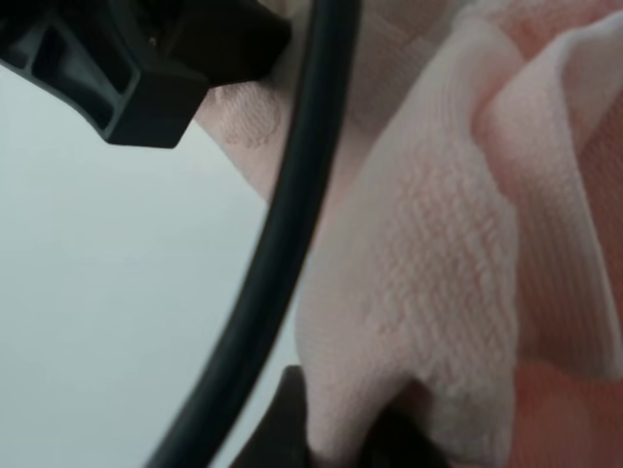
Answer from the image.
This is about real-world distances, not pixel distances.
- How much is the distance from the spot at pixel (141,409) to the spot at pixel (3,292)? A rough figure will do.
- The distance from the spot at pixel (141,409) to the spot at pixel (3,292) is 11 cm.
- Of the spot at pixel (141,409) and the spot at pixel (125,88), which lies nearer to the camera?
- Comparing the spot at pixel (141,409) with the spot at pixel (125,88), the nearer to the camera is the spot at pixel (125,88).
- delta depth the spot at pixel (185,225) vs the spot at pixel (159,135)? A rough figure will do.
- The front-to-back separation from the spot at pixel (159,135) back to the spot at pixel (185,225) is 11 cm.
